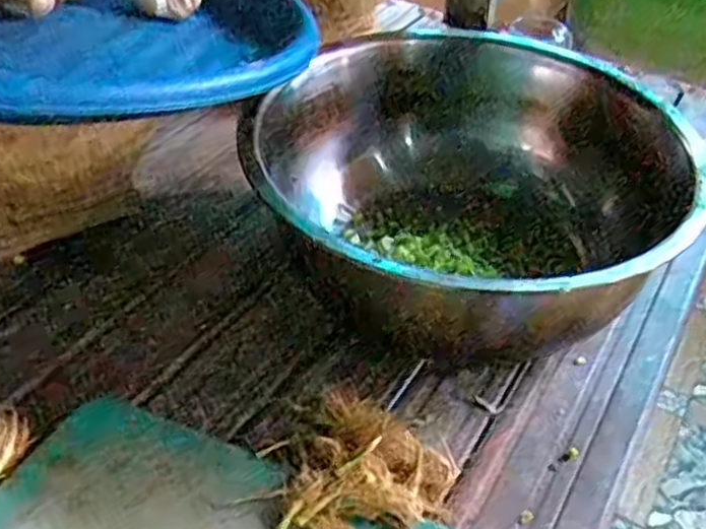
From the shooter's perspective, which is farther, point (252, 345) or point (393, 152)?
point (393, 152)

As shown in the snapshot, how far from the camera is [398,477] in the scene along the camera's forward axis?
1.783 ft

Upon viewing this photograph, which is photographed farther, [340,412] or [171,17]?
[171,17]

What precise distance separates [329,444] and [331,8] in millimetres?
483

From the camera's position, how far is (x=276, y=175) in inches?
27.83

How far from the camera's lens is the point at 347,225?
754mm

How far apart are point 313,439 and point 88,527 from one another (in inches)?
6.02

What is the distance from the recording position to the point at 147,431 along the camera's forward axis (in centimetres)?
58.3

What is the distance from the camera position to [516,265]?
2.419 ft

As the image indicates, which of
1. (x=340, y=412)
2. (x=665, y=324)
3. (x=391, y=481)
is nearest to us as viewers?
(x=391, y=481)

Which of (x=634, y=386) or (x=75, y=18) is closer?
(x=634, y=386)

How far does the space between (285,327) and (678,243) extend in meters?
0.306

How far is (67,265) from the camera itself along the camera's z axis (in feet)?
2.340

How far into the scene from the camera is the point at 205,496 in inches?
21.17

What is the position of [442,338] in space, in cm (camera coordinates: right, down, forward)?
(7.2, 6.0, 63.5)

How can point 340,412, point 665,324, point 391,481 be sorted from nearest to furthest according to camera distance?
point 391,481 < point 340,412 < point 665,324

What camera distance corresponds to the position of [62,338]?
0.653 metres

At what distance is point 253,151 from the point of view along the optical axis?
619 mm

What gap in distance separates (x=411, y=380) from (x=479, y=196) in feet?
0.711

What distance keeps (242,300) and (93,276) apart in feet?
0.458

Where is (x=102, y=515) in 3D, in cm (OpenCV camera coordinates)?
(-16.1, 16.2, 53.0)

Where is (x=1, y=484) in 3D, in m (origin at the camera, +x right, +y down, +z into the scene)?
(-0.229, 0.144, 0.544)
